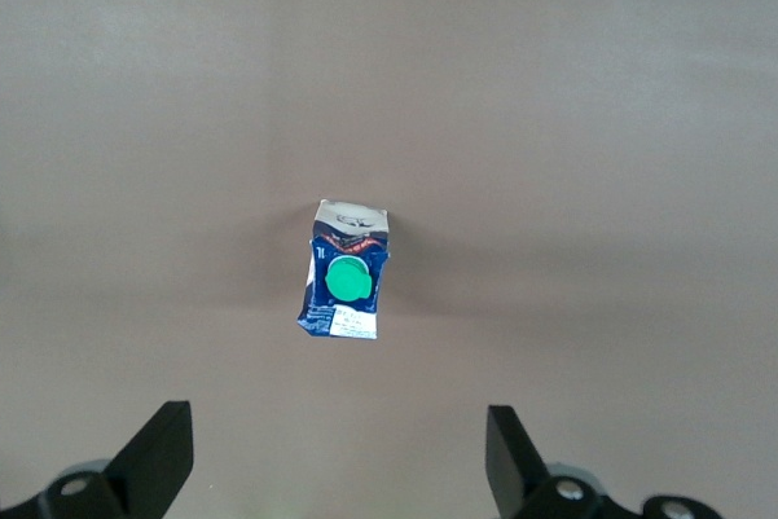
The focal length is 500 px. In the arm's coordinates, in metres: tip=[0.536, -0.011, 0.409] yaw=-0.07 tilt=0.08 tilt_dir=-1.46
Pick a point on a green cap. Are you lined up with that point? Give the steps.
Green cap: at (346, 278)
Going straight down, the gripper lands at: (356, 251)
Gap right in the picture ≈ -0.008 m
Gap up in the picture ≈ -0.017 m
Picture right, in the arm's axes = (cos(yaw), sin(yaw)) = (cos(-0.07), sin(-0.07)) = (0.998, -0.070)
Picture up, in the arm's axes = (-sin(yaw), cos(yaw)) = (0.070, 0.998)
Move = gap right × picture right + gap up × picture up = -0.008 × (0.998, -0.070) + (-0.017) × (0.070, 0.998) = (-0.009, -0.016) m
Target = tip + move = (0.536, -0.011) + (-0.009, -0.016) = (0.527, -0.027) m
Length of the move = √((-0.009)² + (-0.016)²) = 0.018 m
Lined up (within 0.02 m)? 0.018 < 0.02, so yes
